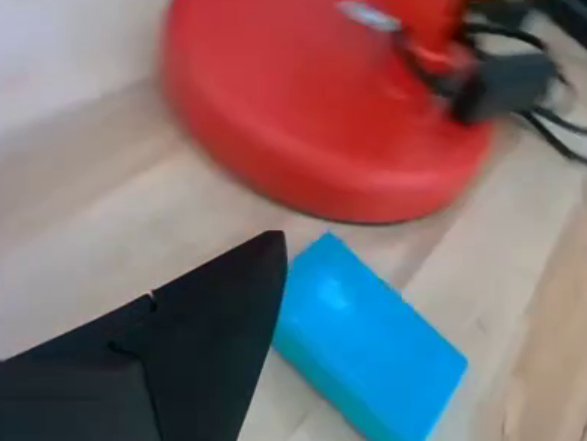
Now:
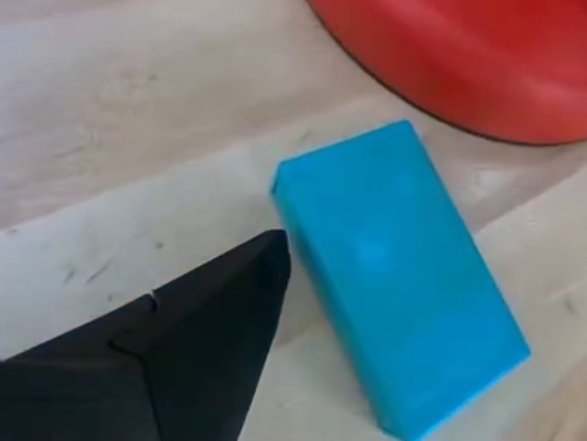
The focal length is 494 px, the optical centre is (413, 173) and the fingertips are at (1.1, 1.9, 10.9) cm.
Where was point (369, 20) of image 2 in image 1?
[277, 170]
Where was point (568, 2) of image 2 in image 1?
[404, 115]
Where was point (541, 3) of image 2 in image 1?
[388, 122]
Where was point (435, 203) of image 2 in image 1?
[367, 281]
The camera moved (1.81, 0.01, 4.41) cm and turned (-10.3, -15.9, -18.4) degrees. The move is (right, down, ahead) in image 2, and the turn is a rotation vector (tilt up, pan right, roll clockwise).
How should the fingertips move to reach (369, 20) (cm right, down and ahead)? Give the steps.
Same point in image 1: (277, 170)
Lens distortion: small
With the camera's turn undone = (277, 170) rotated by (10.3, 15.9, 18.4) degrees = (436, 62)
Disparity in x = 436 - 369 = 67 px
Pixels from centre = 436 - 413 = 23 px
Depth = (focal length * move right - pixels from centre * move ahead) / disparity = (494 * 1.81 - 23 * 4.41) / 67 = (894.14 - 101.43) / 67 = 792.71 / 67 = 11.8 cm
Right of the camera = (x - centre x) * depth / focal length = (369 - 413) * 11.8 / 494 = -1.1 cm
Down from the camera = (y - centre y) * depth / focal length = (20 - 173) * 11.8 / 494 = -3.7 cm
Offset = (right, down, depth) - fingertips = (-1.1, -3.7, 11.8) - (1.1, 1.9, 10.9) = (-2.2, -5.6, 0.9) cm
Is that point where the fingertips would close? no
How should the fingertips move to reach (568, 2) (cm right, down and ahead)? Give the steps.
Same point in image 1: (404, 115)
Lens distortion: small
With the camera's turn undone = (404, 115) rotated by (10.3, 15.9, 18.4) degrees = (580, 42)
Disparity in y = 42 - 2 = 40 px
Pixels from centre = 42 - 173 = -131 px
Depth = (focal length * move down - pixels from centre * move ahead) / disparity = (494 * 0.01 - (-131) * 4.41) / 40 = (4.94 - (-577.71)) / 40 = 582.65 / 40 = 14.6 cm
Right of the camera = (x - centre x) * depth / focal length = (568 - 413) * 14.6 / 494 = 4.6 cm
Down from the camera = (y - centre y) * depth / focal length = (2 - 173) * 14.6 / 494 = -5.1 cm
Offset = (right, down, depth) - fingertips = (4.6, -5.1, 14.6) - (1.1, 1.9, 10.9) = (3.5, -7.0, 3.7) cm
Is that point where the fingertips would close? no
